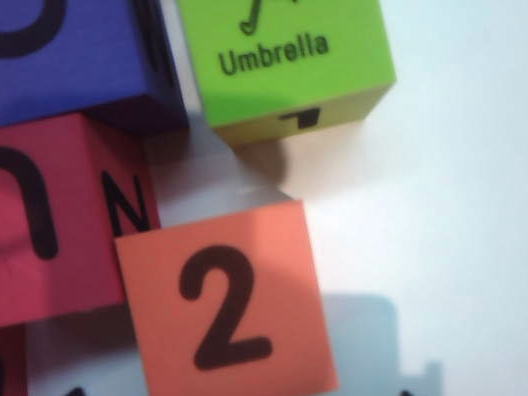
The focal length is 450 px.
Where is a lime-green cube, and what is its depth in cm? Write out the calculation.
Position in the image: (285, 59)
Opposite edges: (191, 68), (384, 25)
Size in pixels = sqrt((384 - 191)**2 + (68 - 25)**2) = 198 px
Physical size ~ 5.0 cm
Distance = focal length * physical size / size in pixels = 450 * 5.0 / 198 = 11.4 cm
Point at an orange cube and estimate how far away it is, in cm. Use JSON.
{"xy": [227, 312], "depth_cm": 11.7}
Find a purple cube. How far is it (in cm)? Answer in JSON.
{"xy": [51, 49], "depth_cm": 11.5}
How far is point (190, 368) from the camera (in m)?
0.118
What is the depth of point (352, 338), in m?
0.168
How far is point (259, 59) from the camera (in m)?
0.116
